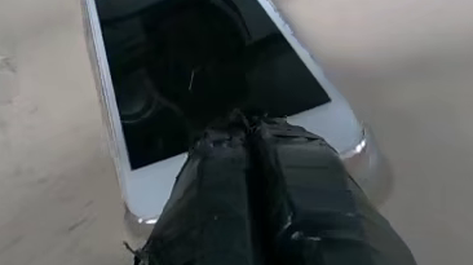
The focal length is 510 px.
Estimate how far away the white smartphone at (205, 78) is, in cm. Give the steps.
Actual span: about 5.8 cm
Edge pixels: (104, 100), (311, 56)
Span in the image = sqrt((311 - 104)^2 + (100 - 56)^2) = 212 px
Distance from the camera = focal length * actual span / span in the image = 510 * 5.8 / 212 = 14.0 cm
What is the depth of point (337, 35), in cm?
14.7
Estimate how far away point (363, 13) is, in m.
0.152
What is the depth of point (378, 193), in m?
0.111
